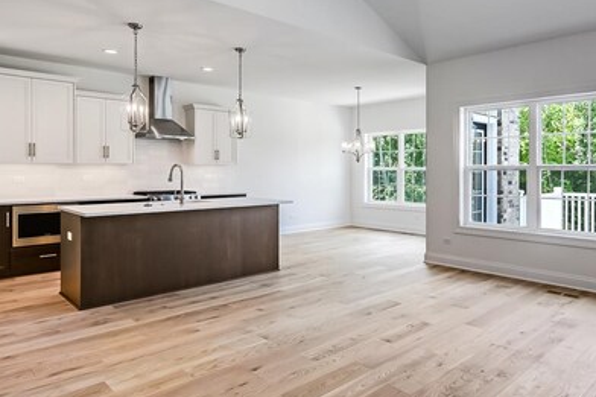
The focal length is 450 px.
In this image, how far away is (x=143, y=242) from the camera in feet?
15.8

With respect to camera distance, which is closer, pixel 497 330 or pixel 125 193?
pixel 497 330

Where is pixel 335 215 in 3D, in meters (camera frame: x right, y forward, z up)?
(0.88, 10.05, -0.36)

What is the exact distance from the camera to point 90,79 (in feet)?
22.4

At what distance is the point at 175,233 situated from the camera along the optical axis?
5.04 m

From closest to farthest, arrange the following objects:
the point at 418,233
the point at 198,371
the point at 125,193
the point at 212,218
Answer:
the point at 198,371 < the point at 212,218 < the point at 125,193 < the point at 418,233

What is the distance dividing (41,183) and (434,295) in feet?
17.6

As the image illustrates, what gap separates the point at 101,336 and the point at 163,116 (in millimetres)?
4185

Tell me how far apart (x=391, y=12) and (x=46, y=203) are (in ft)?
15.6

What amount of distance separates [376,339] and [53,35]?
15.1 ft

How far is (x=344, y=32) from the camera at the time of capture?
4.70 m

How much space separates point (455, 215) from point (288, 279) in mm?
2342

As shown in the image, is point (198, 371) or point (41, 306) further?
point (41, 306)

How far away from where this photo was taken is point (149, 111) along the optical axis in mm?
7086

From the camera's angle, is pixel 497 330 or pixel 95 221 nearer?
pixel 497 330

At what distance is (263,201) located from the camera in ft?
18.9

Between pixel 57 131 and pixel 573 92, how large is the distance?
638 cm

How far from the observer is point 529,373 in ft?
9.09

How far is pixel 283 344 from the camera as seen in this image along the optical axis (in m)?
3.42

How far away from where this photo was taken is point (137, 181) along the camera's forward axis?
290 inches

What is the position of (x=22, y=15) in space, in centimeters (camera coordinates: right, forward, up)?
(-255, 444, 173)

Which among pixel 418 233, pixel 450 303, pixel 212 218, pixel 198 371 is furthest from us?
pixel 418 233

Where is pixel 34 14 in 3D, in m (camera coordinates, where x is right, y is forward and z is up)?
(-2.42, 4.38, 1.72)
